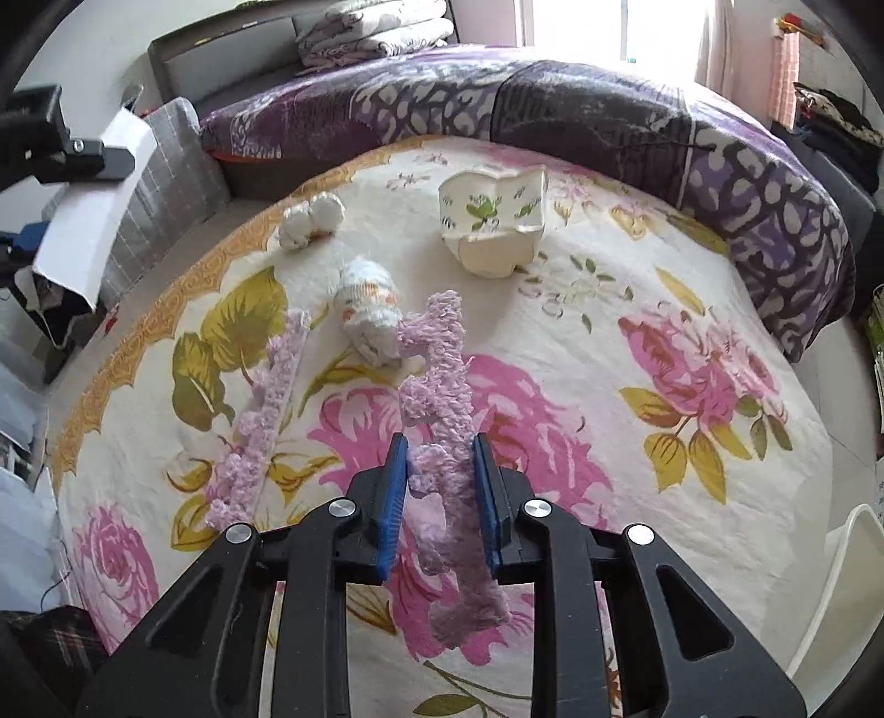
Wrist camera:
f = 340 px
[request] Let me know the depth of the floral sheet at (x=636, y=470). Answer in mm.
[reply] 144 mm
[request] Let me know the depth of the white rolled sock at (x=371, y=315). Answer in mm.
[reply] 185 mm
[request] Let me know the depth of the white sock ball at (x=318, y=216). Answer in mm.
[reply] 262 mm
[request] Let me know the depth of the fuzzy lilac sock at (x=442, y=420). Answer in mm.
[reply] 121 mm
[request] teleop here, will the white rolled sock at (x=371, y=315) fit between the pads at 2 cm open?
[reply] no
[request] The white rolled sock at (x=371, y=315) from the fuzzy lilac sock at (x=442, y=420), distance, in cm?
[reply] 9 cm
